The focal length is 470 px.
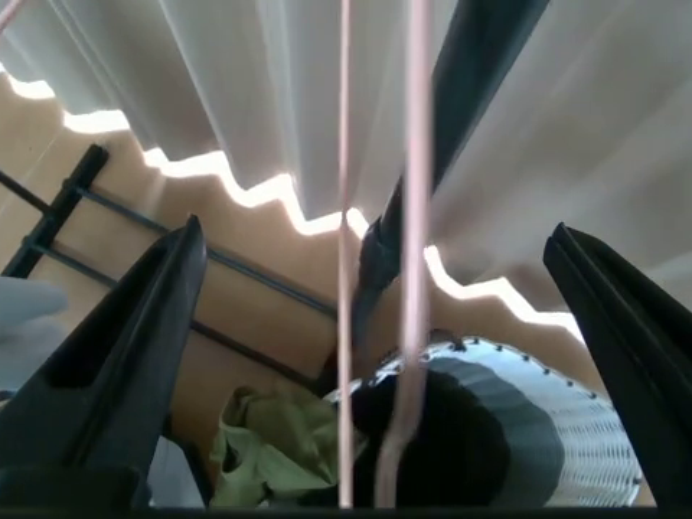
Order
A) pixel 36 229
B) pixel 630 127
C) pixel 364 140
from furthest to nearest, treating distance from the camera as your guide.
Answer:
pixel 36 229
pixel 364 140
pixel 630 127

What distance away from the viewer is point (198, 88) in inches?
28.70

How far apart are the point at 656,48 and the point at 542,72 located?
10.9 centimetres

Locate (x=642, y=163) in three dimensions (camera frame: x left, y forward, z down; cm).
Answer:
(-37.7, 59.3, -12.2)

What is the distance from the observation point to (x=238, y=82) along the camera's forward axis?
0.744 m

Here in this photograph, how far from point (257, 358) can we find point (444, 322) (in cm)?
41.7

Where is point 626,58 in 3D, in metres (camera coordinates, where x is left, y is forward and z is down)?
(-0.278, 0.460, -0.199)

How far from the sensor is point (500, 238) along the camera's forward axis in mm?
907

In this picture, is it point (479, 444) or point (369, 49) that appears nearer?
point (369, 49)

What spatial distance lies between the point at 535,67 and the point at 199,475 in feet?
2.453

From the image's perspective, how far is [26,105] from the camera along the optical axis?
109.8 cm

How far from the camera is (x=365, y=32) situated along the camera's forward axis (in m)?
0.551

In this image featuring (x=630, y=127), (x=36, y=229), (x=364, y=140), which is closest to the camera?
(x=630, y=127)

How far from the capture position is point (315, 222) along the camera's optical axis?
1072mm

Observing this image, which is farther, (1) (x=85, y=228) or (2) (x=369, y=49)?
(1) (x=85, y=228)

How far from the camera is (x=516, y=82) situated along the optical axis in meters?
0.549

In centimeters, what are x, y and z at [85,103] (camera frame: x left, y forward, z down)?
(57.1, 101.5, -34.3)

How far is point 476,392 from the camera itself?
856mm

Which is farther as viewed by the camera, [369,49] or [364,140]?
[364,140]

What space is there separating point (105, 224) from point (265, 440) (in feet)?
2.468

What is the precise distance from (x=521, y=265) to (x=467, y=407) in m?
0.305

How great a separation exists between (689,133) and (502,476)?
0.640 meters

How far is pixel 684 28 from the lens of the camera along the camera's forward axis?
16.22 inches
